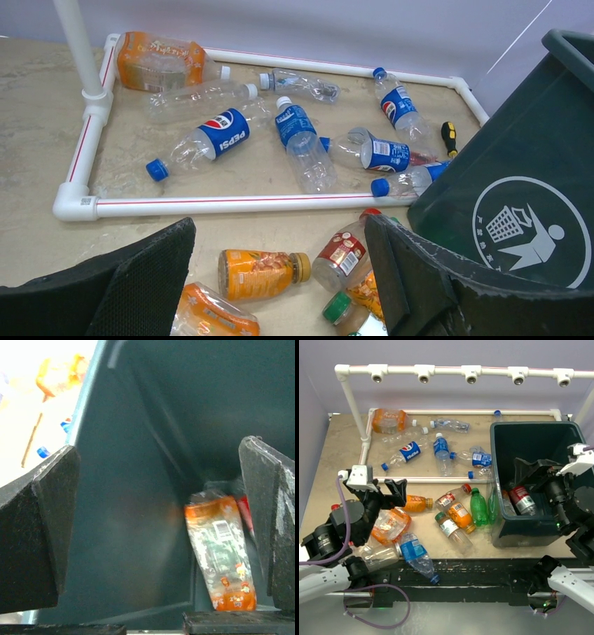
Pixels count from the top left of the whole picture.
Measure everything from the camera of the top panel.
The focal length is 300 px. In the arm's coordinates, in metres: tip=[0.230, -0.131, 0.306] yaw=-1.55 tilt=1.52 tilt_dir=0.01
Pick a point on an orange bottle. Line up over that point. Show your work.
Orange bottle: pixel (259, 273)
Spot straight below the gripper: (241, 324)
Error right in the picture: about 0.015 m
Error up in the picture: about 0.059 m
Picture right, in the arm's axes = (cos(yaw), sin(yaw)) = (cos(-1.55), sin(-1.55)) = (0.021, -1.000)
Picture up, in the arm's axes = (-sin(yaw), cos(yaw)) = (1.000, 0.021)
Move = error right * picture right + error up * picture up = 0.015 * (0.021, -1.000) + 0.059 * (1.000, 0.021) = (0.059, -0.014) m
Goal = tip + move = (0.230, -0.131) + (0.059, -0.014) = (0.289, -0.145) m
Distance to move = sqrt(0.059^2 + (-0.014)^2) = 0.061 m
Already lined up (within 0.02 m)? 0.061 >= 0.02, so no
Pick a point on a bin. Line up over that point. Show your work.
Bin: pixel (532, 175)
Spot straight below the gripper: (241, 324)
Error right in the picture: about 0.280 m
Error up in the picture: about 0.125 m
Picture right, in the arm's axes = (cos(yaw), sin(yaw)) = (cos(-1.55), sin(-1.55)) = (0.021, -1.000)
Picture up, in the arm's axes = (-sin(yaw), cos(yaw)) = (1.000, 0.021)
Move = error right * picture right + error up * picture up = 0.280 * (0.021, -1.000) + 0.125 * (1.000, 0.021) = (0.131, -0.277) m
Goal = tip + move = (0.230, -0.131) + (0.131, -0.277) = (0.361, -0.408) m
Distance to move = sqrt(0.131^2 + (-0.277)^2) = 0.306 m
Already lined up (within 0.02 m)? 0.306 >= 0.02, so no
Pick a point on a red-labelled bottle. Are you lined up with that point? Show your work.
Red-labelled bottle: pixel (341, 256)
Spot straight below the gripper: (241, 324)
Error right in the picture: about 0.127 m
Error up in the picture: about 0.096 m
Picture right, in the arm's axes = (cos(yaw), sin(yaw)) = (cos(-1.55), sin(-1.55)) = (0.021, -1.000)
Picture up, in the arm's axes = (-sin(yaw), cos(yaw)) = (1.000, 0.021)
Move = error right * picture right + error up * picture up = 0.127 * (0.021, -1.000) + 0.096 * (1.000, 0.021) = (0.099, -0.125) m
Goal = tip + move = (0.230, -0.131) + (0.099, -0.125) = (0.329, -0.256) m
Distance to move = sqrt(0.099^2 + (-0.125)^2) = 0.159 m
Lined up (within 0.02 m)? 0.159 >= 0.02, so no
